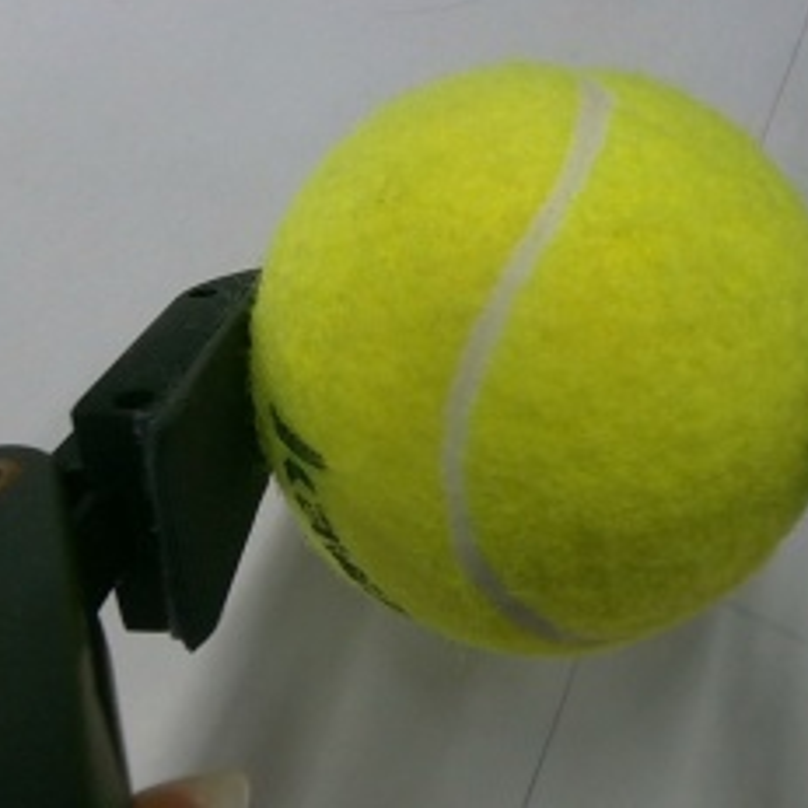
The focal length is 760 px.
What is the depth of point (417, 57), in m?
0.172
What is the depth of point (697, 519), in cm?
6.2
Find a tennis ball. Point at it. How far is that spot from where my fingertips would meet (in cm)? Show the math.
Where the fingertips would meet: pixel (516, 355), depth: about 10.8 cm
Tennis ball: pixel (550, 330), depth: about 5.6 cm
Ahead = object depth - fingertip depth = 5.6 - 10.8 = -5.2 cm
Right of the fingertips: about 0.0 cm
Down from the fingertips: about 0.0 cm
Straight-line distance = sqrt(ahead^2 + right^2 + down^2) = sqrt((-5.2)^2 + 0.0^2 + 0.0^2) = 5.2 cm
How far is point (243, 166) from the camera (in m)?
0.152
